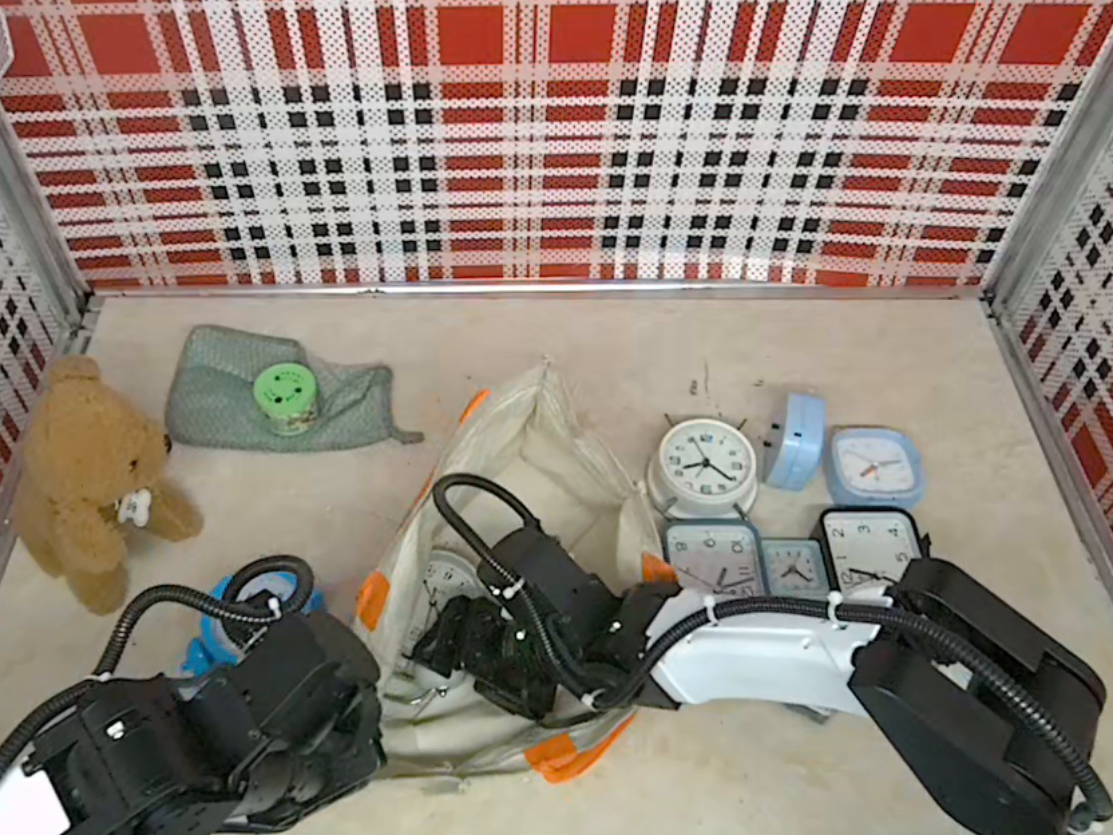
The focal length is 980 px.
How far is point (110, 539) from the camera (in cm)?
86.6
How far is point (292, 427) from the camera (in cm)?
107.7
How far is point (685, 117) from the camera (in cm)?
109.3
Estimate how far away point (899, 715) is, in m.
0.48
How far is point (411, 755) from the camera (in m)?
0.84
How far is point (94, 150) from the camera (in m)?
1.11
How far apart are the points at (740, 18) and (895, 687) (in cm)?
73.6
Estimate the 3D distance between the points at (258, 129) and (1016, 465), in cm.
91.1
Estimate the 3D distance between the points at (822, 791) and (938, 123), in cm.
71.9
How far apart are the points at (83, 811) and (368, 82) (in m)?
0.79
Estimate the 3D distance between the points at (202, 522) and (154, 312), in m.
0.35
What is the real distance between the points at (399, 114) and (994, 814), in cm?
86.9
